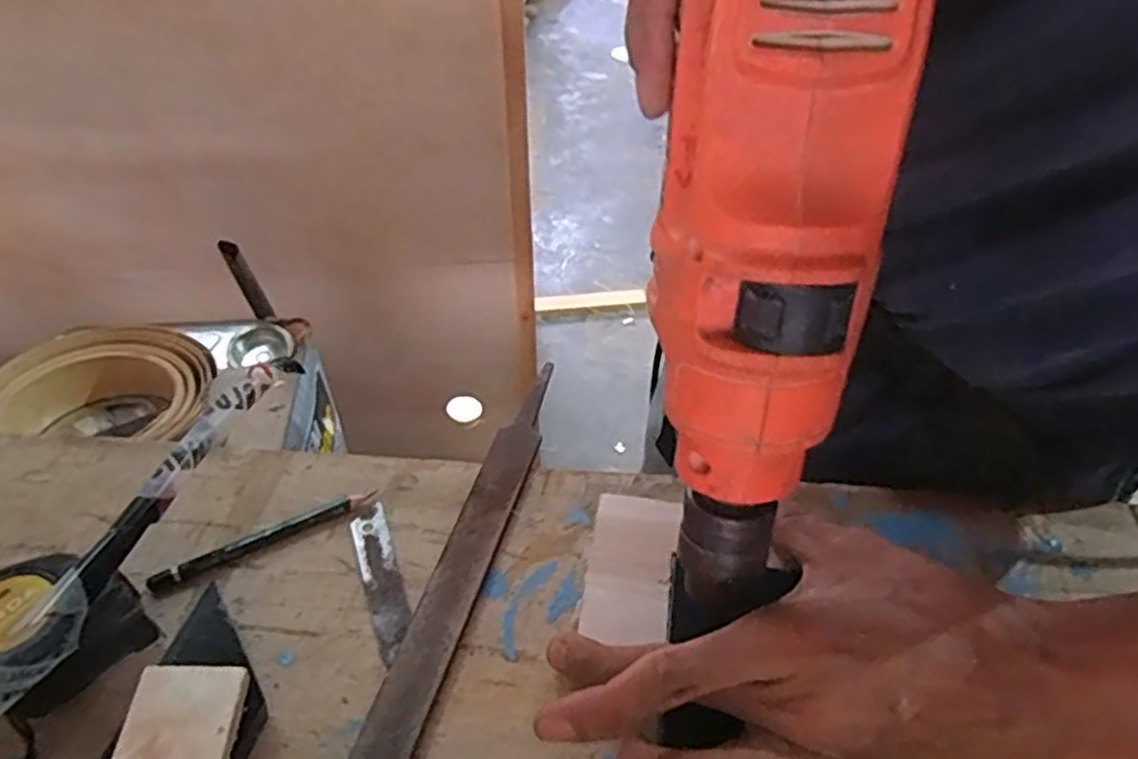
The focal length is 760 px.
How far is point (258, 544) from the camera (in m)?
0.361
